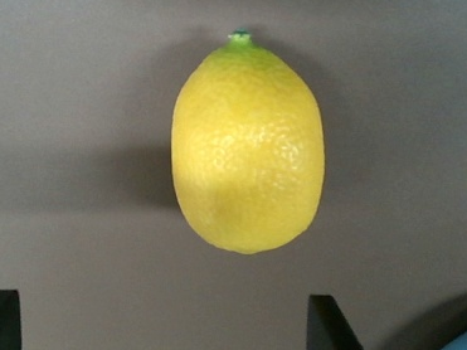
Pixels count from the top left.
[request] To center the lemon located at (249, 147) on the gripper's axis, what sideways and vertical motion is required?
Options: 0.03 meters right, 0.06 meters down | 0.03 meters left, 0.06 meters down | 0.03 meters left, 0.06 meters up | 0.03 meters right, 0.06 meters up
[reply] 0.03 meters right, 0.06 meters up
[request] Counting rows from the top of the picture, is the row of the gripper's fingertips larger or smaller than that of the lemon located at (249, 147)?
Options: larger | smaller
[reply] larger
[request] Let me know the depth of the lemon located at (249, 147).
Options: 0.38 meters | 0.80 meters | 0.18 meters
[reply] 0.18 meters
